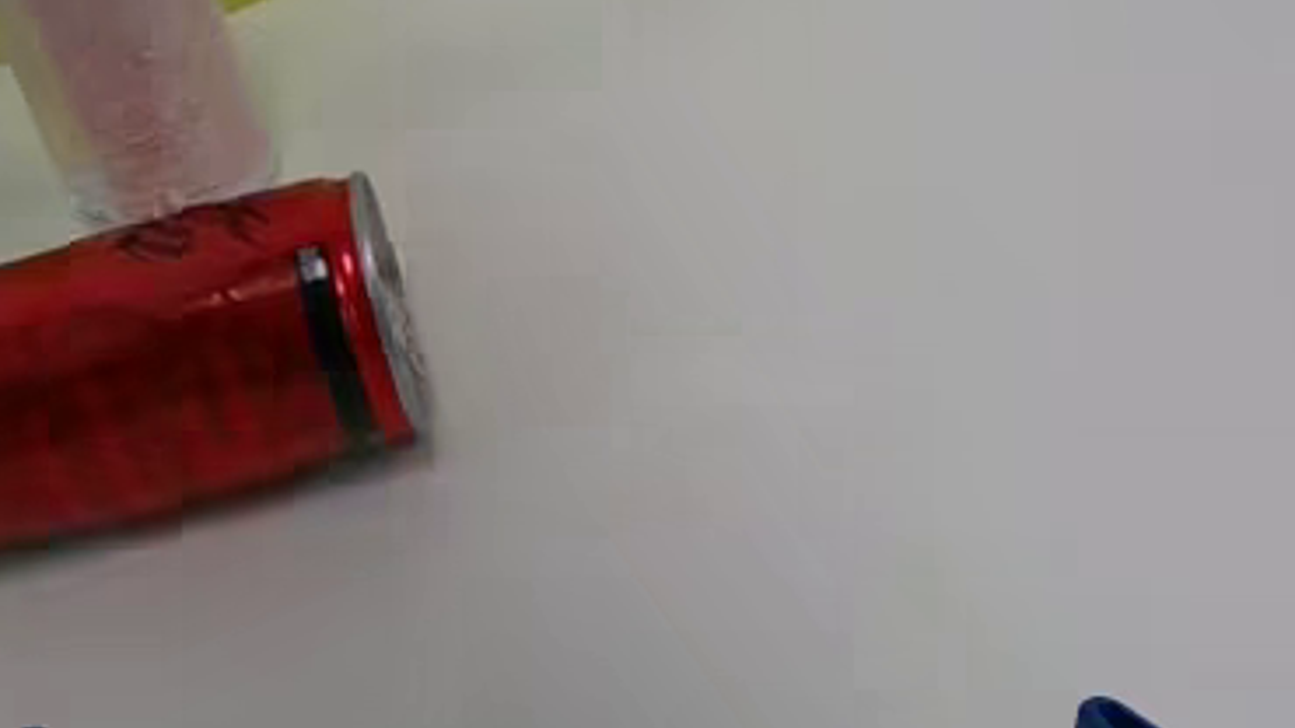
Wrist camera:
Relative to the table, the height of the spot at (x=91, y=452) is 1.1in.
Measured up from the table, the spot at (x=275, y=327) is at 1.6in.
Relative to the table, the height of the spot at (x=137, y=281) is 2.0in.
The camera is 6.8in above the table.
